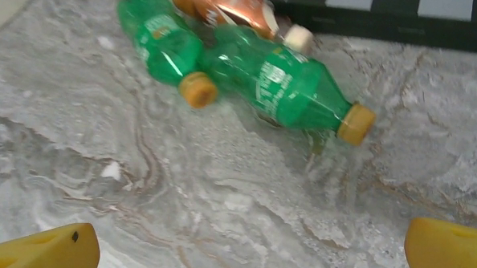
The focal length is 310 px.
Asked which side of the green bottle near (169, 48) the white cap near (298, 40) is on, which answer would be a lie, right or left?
Left.
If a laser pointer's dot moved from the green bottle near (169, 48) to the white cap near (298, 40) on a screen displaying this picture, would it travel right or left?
Right.
